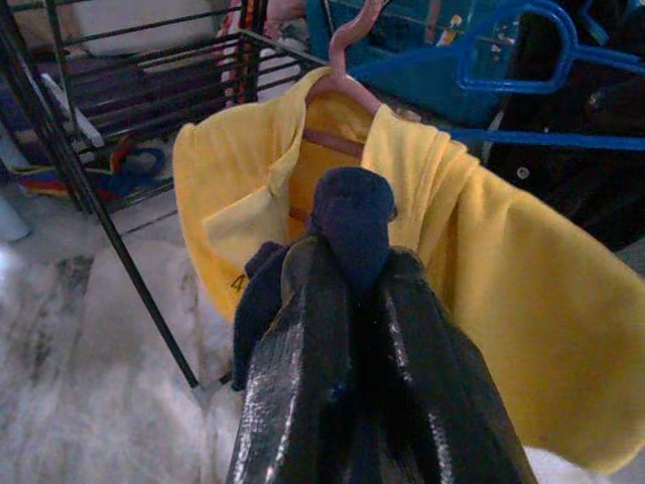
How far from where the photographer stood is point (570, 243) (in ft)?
0.567

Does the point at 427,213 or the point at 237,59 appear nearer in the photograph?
the point at 427,213

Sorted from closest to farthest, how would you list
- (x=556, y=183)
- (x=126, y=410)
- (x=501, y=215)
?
1. (x=501, y=215)
2. (x=556, y=183)
3. (x=126, y=410)

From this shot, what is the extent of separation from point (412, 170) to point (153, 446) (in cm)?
78.8

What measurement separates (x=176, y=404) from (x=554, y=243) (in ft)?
2.672

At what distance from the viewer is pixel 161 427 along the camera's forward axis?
776 millimetres

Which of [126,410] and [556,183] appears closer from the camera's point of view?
[556,183]

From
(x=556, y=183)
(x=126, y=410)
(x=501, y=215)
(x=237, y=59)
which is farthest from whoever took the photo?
(x=237, y=59)

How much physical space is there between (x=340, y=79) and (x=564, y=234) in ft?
0.426

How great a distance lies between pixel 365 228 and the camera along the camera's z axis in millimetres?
78

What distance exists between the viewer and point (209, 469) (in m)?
0.731

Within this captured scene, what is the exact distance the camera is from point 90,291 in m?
1.010

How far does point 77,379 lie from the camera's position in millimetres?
840

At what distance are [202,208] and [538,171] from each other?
39.4cm

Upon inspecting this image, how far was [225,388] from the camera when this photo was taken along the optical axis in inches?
32.89

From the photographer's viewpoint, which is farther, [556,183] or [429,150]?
[556,183]

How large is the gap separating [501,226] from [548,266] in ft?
0.087

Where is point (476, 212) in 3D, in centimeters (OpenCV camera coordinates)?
(6.7, -1.3, 18.5)

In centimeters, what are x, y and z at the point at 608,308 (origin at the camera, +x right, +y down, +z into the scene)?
(11.8, 2.9, 17.1)

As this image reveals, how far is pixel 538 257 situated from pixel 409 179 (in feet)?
0.218

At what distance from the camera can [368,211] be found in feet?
0.260

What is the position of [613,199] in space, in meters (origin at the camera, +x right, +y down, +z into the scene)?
(0.302, -0.043, 0.431)

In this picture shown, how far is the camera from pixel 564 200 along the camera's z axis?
45.5cm
